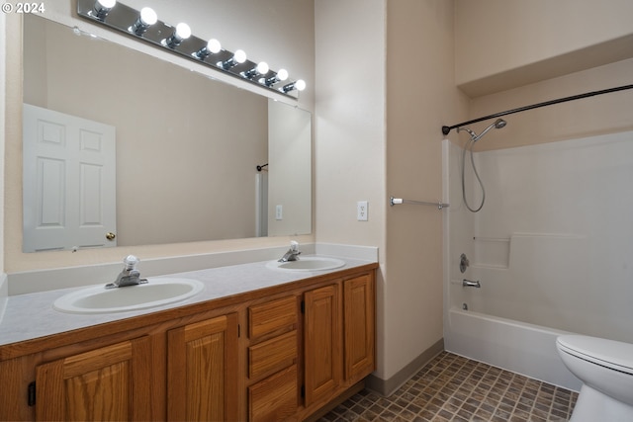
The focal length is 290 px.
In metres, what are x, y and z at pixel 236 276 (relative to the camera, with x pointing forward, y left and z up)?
(1.36, 0.38, -0.31)

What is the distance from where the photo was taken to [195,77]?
153 centimetres

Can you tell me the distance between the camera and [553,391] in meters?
1.68

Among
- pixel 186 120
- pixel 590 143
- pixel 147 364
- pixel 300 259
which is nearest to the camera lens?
pixel 147 364

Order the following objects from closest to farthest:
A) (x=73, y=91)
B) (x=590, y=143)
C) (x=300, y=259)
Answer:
(x=73, y=91)
(x=300, y=259)
(x=590, y=143)

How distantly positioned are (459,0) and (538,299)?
2.66 metres

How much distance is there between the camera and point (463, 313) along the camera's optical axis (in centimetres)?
217

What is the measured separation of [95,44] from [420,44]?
1962mm

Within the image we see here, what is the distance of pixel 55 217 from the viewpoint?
3.67 feet

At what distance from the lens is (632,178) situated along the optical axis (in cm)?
203

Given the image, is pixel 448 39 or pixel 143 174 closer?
pixel 143 174

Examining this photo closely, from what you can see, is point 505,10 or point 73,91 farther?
point 505,10

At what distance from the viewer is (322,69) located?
2107mm

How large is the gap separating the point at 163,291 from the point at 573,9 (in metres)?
3.09

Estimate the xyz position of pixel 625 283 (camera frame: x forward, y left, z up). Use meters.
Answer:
(2.03, -2.18, -0.51)

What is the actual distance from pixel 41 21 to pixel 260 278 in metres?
1.33

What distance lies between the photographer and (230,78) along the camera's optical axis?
1671 mm

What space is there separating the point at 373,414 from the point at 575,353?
1.00m

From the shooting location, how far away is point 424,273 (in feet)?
6.77

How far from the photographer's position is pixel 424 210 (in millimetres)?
2078

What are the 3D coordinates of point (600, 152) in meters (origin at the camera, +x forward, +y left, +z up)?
(2.16, -2.15, 0.44)

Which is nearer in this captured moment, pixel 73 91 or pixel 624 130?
pixel 73 91

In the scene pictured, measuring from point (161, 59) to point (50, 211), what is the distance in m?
0.84
